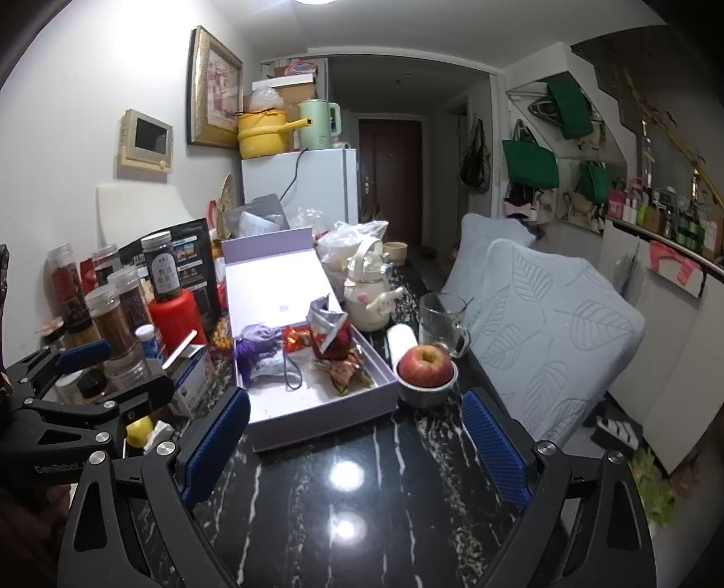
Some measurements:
how far away is pixel (413, 208) from the camera in this shot
Answer in meters. Just the number.
3.84
distance from camera to pixel (329, 92) (meters)? Just the number.
1.49
Does pixel (264, 441) lie beyond 0.1 m of the camera? (Y/N)
Y
For this image, determine the depth of pixel (577, 172). Answer in meters. Just the number.
1.58
Please estimate how far pixel (329, 92) lies from pixel (413, 208). Answer in meters. Just the number.
2.57
Pixel (478, 112) closer than 1 m to the lens? (Y/N)
N
